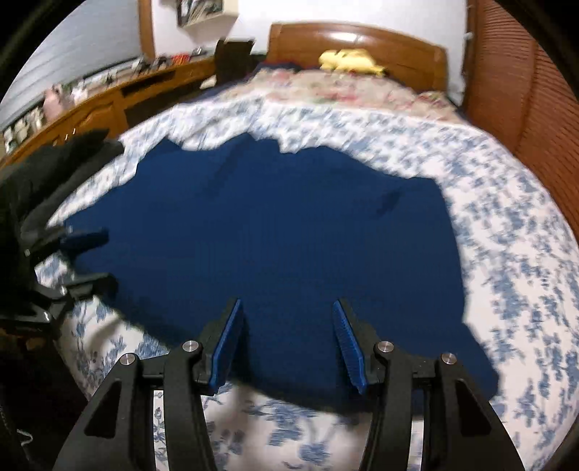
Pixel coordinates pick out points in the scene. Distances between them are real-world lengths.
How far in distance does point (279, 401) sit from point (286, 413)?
11mm

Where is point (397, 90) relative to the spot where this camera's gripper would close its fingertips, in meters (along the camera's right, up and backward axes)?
(0.585, 0.885, -0.755)

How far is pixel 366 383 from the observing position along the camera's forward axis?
0.211 ft

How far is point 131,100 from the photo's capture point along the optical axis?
0.920 meters

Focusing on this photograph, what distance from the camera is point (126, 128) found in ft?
3.255

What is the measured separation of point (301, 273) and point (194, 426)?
5.58 inches

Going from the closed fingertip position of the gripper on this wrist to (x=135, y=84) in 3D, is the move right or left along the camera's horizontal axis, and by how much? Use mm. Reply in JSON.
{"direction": "left", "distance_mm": 966}

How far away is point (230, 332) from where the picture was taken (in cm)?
9.4

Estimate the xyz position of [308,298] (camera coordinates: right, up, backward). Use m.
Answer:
(0.015, -0.036, -0.163)

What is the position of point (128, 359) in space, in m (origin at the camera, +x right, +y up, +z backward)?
(-0.063, -0.043, -0.064)

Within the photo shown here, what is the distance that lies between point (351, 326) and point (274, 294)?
0.264ft

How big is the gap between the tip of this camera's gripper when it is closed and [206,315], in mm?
71

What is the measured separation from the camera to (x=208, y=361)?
0.235 feet

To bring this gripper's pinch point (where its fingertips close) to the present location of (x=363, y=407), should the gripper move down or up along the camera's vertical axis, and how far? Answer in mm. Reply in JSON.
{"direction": "down", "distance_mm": 69}

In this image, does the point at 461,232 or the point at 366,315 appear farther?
the point at 461,232

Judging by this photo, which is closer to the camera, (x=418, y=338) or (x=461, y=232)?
(x=418, y=338)

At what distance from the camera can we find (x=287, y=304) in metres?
0.161

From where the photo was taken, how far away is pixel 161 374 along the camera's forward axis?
2.53 inches

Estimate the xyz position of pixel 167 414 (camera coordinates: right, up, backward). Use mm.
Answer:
(-35, -47, -45)

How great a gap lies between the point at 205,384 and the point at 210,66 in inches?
83.34

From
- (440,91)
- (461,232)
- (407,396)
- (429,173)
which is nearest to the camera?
(407,396)

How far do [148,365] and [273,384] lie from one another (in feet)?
0.294

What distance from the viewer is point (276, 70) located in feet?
3.649

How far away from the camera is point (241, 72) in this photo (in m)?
1.225

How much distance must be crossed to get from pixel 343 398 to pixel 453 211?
0.286 meters

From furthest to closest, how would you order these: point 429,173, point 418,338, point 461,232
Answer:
point 429,173 > point 461,232 > point 418,338

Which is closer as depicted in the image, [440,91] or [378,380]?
[378,380]
